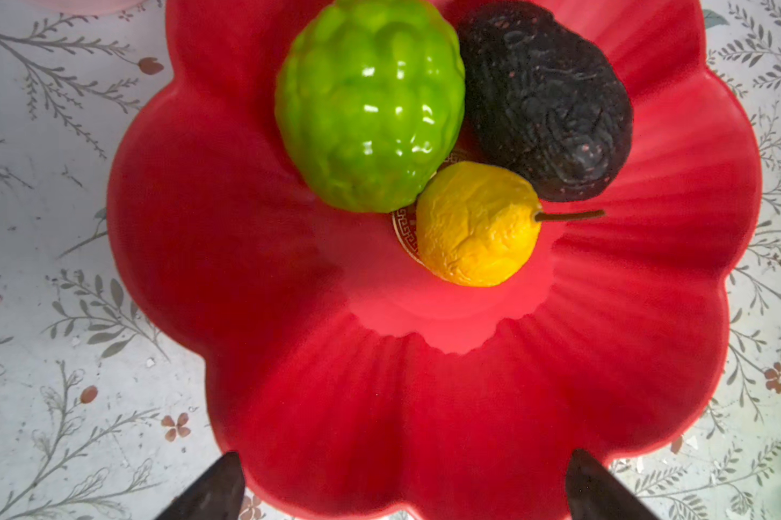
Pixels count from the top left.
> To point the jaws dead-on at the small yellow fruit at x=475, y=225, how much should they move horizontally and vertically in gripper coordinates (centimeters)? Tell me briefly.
Shift 2.9 cm right and 4.0 cm up.
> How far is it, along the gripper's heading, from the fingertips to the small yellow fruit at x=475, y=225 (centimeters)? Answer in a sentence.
Ignoring sideways offset, the small yellow fruit at x=475, y=225 is ahead of the fingertips along the tool axis by 6.5 cm.
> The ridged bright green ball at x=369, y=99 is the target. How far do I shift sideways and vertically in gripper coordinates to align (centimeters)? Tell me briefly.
Shift 0.8 cm left and 8.1 cm up.
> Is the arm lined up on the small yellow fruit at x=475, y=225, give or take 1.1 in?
no
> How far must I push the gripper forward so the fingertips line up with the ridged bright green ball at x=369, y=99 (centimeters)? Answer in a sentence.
Along the gripper's pointing direction, the ridged bright green ball at x=369, y=99 lies ahead of the fingertips by 5.6 cm.
